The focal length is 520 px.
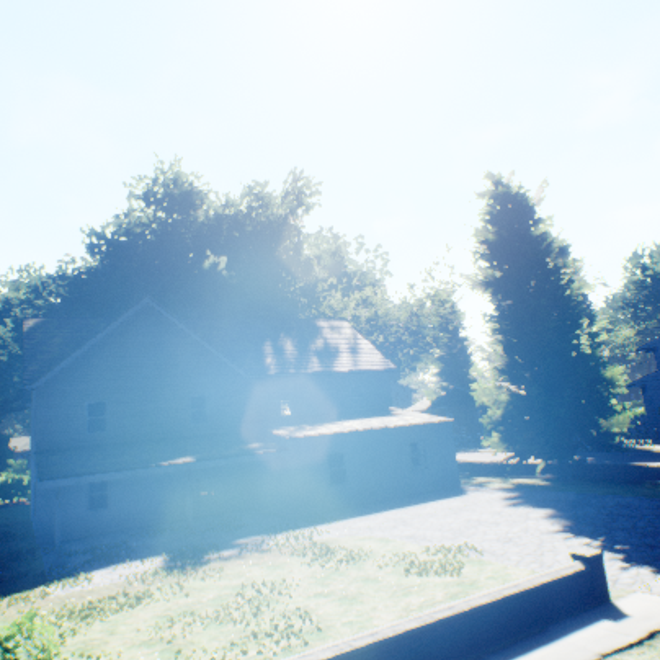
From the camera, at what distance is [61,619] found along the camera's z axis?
39.7 feet

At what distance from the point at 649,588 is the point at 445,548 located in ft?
18.4

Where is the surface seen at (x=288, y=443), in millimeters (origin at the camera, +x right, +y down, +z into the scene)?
(-1981, 5210, 23948)

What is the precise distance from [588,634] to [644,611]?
1526 mm

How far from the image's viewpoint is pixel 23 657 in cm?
600

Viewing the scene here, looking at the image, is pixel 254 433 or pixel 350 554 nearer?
pixel 350 554

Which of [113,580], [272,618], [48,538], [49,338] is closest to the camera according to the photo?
[272,618]

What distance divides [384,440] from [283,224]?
2476 centimetres

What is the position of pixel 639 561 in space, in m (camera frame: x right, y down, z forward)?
(7.30, 5.49, 12.90)

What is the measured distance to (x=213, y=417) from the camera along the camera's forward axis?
90.3 feet

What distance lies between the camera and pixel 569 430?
25199mm

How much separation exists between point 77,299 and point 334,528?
27.8 metres

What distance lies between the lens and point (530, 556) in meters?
14.1

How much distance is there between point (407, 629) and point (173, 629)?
221 inches

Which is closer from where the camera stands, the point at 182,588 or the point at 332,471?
the point at 182,588

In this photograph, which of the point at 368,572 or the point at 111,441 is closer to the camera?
the point at 368,572

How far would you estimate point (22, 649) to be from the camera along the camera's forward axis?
607cm

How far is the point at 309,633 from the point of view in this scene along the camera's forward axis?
1018cm

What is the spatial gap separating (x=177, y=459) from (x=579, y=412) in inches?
704

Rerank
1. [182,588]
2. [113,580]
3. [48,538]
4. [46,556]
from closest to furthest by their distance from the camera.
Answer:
1. [182,588]
2. [113,580]
3. [46,556]
4. [48,538]

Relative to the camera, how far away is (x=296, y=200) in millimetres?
46604

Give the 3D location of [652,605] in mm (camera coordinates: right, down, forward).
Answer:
(5853, 5029, 9948)

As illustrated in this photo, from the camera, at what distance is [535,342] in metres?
25.4
